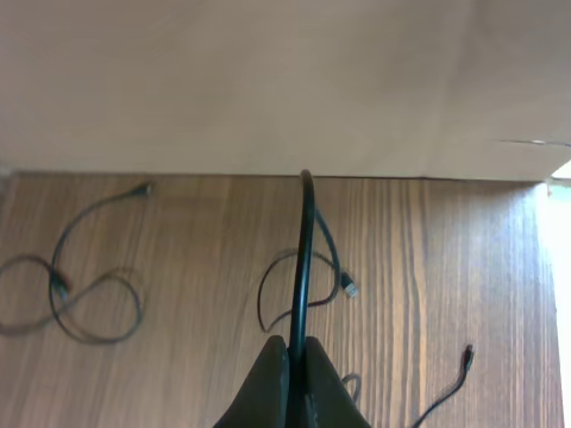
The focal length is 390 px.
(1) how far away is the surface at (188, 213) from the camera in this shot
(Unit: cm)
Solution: Estimated at 55 cm.
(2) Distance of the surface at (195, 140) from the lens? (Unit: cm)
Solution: Around 45 cm.
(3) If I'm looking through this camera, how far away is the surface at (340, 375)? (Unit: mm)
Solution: That's 454 mm.
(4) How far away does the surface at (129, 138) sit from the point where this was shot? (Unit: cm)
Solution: 46 cm from the camera.
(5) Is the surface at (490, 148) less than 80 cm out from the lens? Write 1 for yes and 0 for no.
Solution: 1
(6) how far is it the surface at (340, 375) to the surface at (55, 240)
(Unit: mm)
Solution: About 459 mm.
